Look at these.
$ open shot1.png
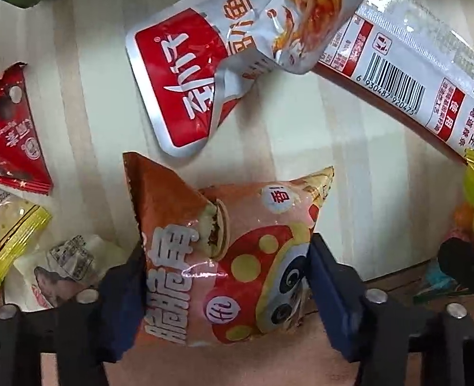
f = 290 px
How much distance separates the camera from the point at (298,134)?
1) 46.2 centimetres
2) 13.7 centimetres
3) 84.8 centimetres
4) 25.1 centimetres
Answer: 2) 13.7 centimetres
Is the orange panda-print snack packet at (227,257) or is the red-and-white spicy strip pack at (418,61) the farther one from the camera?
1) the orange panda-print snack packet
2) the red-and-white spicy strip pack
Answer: 2) the red-and-white spicy strip pack
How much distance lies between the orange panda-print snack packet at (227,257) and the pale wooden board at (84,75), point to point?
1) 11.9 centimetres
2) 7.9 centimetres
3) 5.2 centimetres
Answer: 1) 11.9 centimetres
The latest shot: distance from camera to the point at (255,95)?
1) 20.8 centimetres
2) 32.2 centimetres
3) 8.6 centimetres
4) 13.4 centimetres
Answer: 4) 13.4 centimetres
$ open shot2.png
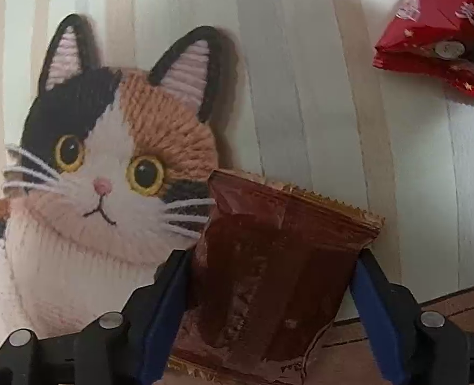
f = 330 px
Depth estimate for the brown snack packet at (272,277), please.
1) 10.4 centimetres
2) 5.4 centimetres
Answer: 1) 10.4 centimetres
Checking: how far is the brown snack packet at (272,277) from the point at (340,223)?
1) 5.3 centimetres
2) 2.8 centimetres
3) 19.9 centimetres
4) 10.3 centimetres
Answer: 2) 2.8 centimetres
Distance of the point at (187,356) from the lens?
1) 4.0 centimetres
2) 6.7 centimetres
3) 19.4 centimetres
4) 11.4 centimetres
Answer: 4) 11.4 centimetres
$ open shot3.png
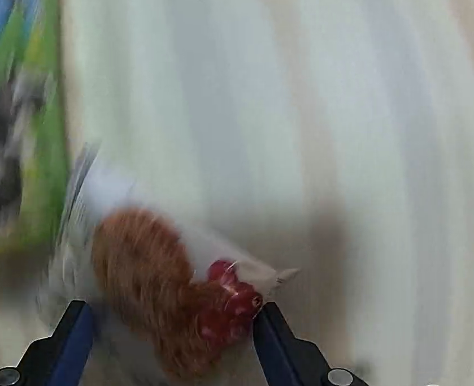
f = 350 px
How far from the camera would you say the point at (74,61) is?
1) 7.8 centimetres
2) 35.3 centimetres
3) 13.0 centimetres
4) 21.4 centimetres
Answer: 3) 13.0 centimetres
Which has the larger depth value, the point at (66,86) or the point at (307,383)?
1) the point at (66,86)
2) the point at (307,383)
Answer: 1) the point at (66,86)
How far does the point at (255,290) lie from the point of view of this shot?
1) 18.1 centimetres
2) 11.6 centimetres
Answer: 2) 11.6 centimetres
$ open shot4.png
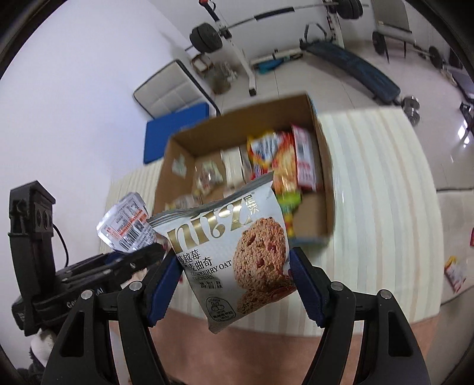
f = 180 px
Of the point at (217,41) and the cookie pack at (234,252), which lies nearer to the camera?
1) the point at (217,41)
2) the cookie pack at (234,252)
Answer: 2) the cookie pack at (234,252)
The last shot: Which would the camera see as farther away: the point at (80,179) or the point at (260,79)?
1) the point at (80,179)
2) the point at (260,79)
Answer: 2) the point at (260,79)
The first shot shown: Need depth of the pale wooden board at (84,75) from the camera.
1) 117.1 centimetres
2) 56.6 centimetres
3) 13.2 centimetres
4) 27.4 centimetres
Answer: 3) 13.2 centimetres
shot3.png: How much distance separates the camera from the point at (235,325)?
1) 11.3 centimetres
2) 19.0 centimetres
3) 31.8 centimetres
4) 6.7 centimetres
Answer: 1) 11.3 centimetres
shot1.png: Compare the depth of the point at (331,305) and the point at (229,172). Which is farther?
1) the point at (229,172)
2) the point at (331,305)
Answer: 1) the point at (229,172)
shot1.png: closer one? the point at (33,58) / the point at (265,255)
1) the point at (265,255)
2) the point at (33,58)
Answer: 1) the point at (265,255)
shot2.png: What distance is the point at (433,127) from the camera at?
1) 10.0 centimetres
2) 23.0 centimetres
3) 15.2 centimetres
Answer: 1) 10.0 centimetres
